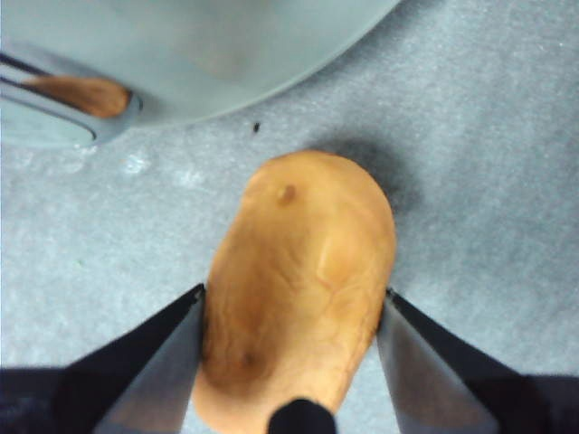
(1) What's the distance to the orange-brown potato @ x=298, y=289 from the camera position? Measure in mm. Digits only.
Solution: 101
(2) Compute the depth of the surface at x=50, y=194 in camera coordinates. Measure in mm. Digits only.
Solution: 182
(3) Need depth of the surface at x=57, y=325 from the camera. Measure in mm. Digits only.
Solution: 184
(4) Camera-to-surface at x=507, y=72 range? Measure in mm. Digits only.
Solution: 146
(5) Range to the surface at x=8, y=206? Measure in mm. Digits only.
Solution: 186
